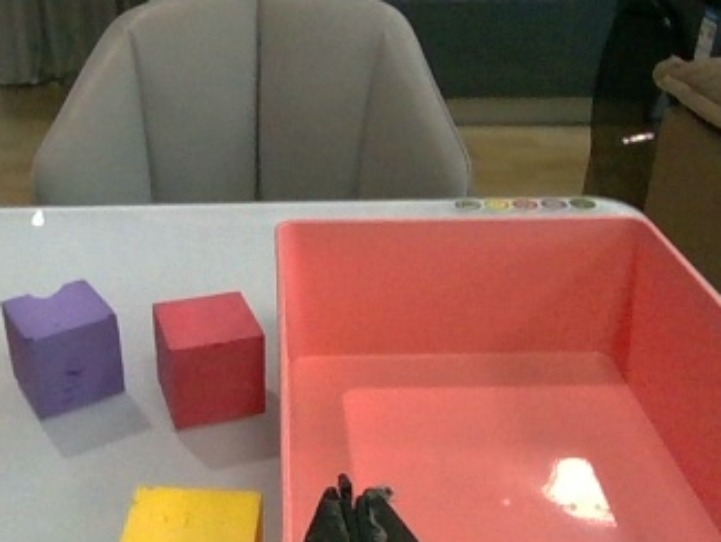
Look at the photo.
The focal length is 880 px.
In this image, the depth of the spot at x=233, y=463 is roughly 0.521 m.
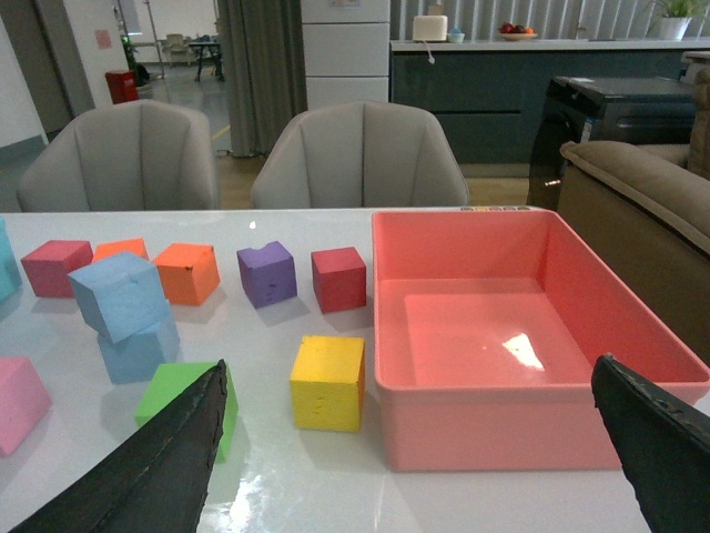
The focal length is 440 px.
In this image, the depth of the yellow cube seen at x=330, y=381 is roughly 0.377 m.
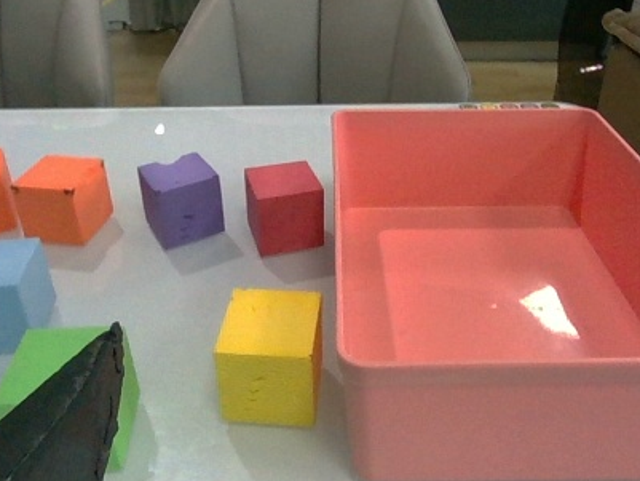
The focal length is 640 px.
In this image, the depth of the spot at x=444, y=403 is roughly 0.334 m.
